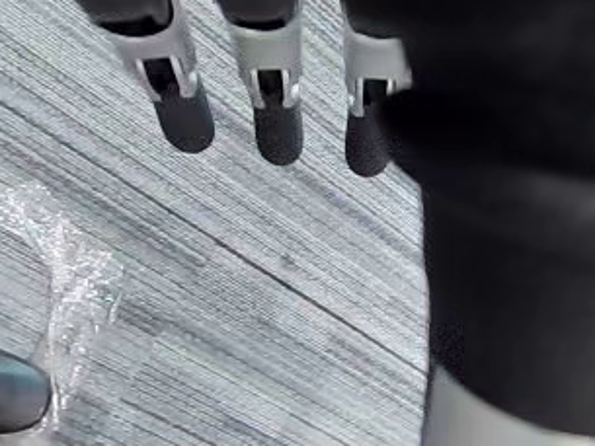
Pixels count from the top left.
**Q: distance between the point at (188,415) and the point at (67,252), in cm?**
Just about 18.4cm.

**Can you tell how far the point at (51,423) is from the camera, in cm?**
It's about 51.7cm away.

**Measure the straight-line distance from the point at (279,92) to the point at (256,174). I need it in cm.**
Somewhere around 43.1cm.

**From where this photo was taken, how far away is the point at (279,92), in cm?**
I'd say 16.4cm.

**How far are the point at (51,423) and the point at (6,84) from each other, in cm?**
I'd say 28.9cm.

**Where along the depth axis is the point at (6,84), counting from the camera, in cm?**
The camera is 52.7cm from the point at (6,84).

